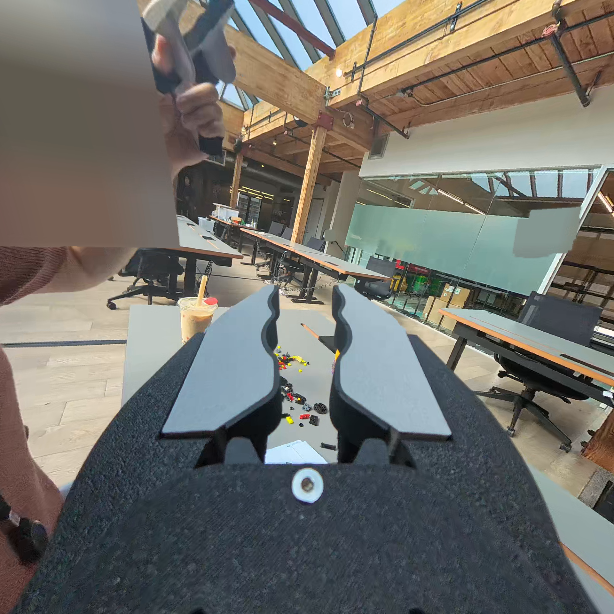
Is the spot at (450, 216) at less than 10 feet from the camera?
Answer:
no
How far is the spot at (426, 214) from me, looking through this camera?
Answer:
14.5 feet
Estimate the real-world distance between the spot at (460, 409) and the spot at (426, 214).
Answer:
16.6 feet
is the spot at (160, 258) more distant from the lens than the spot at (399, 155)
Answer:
no
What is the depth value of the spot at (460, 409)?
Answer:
0.2 feet
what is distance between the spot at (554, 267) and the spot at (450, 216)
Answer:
5.2 feet
